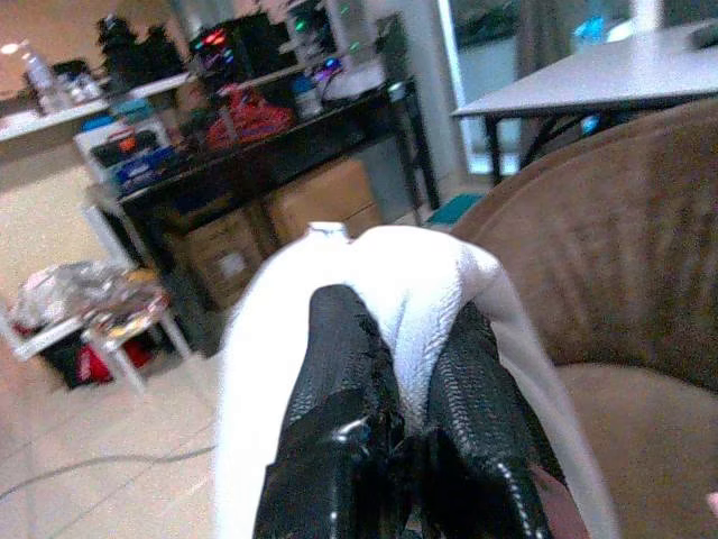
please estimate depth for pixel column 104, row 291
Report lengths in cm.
Somewhere near 153.9 cm.

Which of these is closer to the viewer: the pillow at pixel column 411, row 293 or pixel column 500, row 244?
It looks like the pillow at pixel column 411, row 293 is nearer.

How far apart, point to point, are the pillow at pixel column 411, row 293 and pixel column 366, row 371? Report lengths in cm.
1.5 cm or so.

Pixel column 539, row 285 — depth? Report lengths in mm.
I'd estimate 701 mm.

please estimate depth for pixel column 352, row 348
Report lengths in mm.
Looks like 67 mm.

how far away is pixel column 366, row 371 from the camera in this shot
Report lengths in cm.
Estimated at 6.4 cm.

